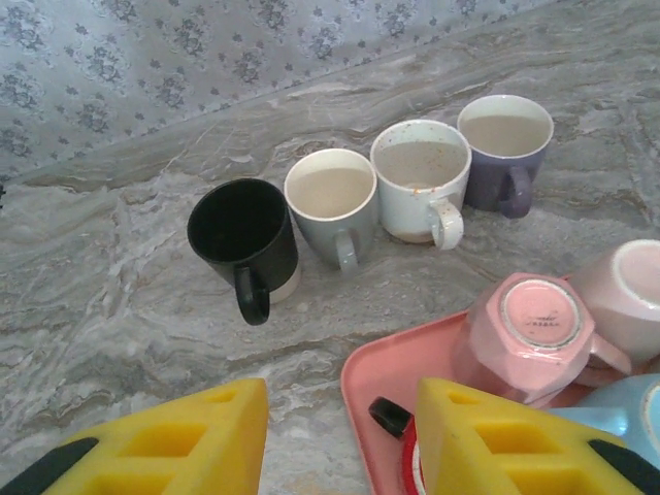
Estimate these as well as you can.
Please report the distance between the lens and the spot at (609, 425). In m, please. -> 0.226 m.
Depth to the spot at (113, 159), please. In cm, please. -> The camera is 57.1 cm from the spot at (113, 159).
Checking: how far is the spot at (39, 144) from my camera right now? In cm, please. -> The depth is 57.9 cm.
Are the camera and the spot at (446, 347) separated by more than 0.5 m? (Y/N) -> N
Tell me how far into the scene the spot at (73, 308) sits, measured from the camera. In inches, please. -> The depth is 17.3 in.
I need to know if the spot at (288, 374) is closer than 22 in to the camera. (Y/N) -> Y
